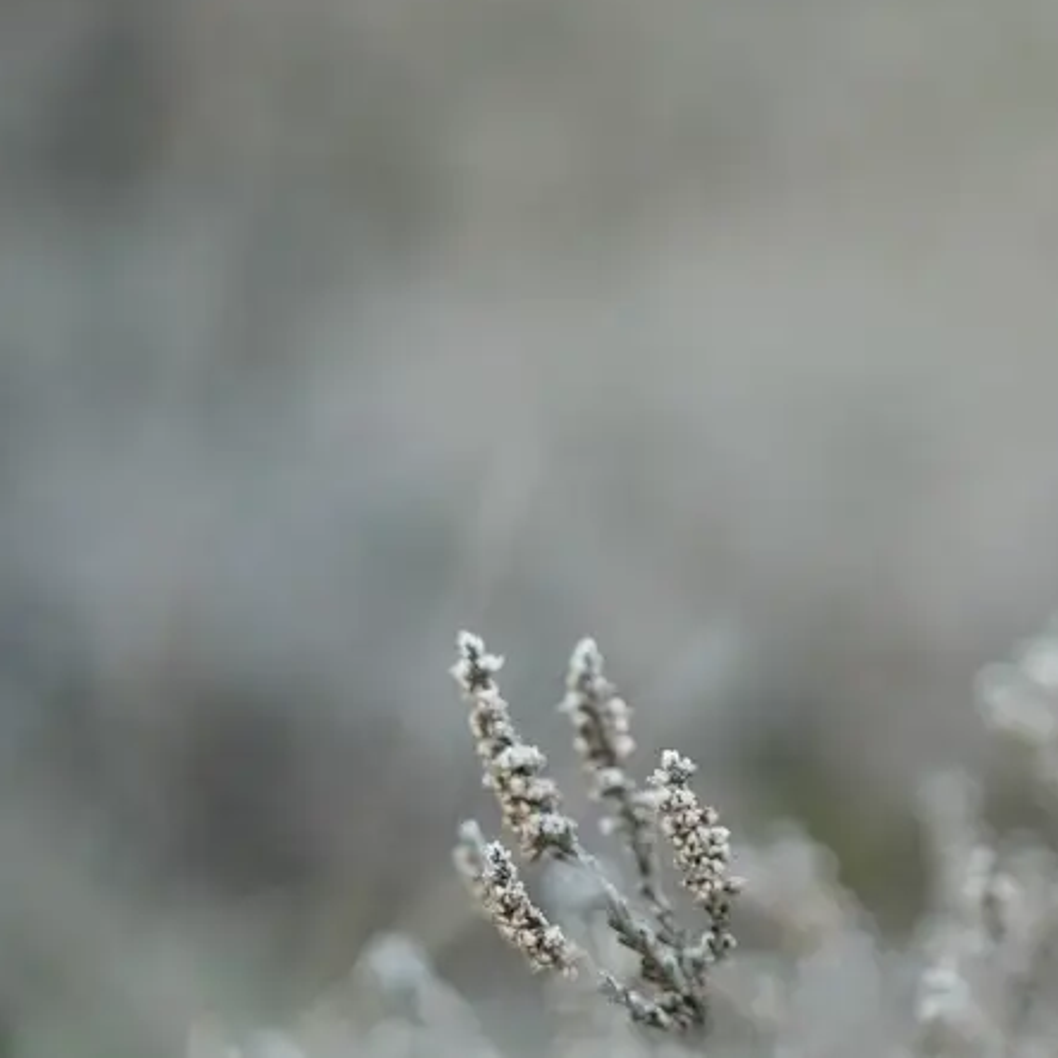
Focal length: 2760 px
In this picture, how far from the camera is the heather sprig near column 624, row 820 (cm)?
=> 45.6 cm
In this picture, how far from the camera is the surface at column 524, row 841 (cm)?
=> 45.3 cm
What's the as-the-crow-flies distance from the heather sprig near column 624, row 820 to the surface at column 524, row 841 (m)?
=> 0.017 m
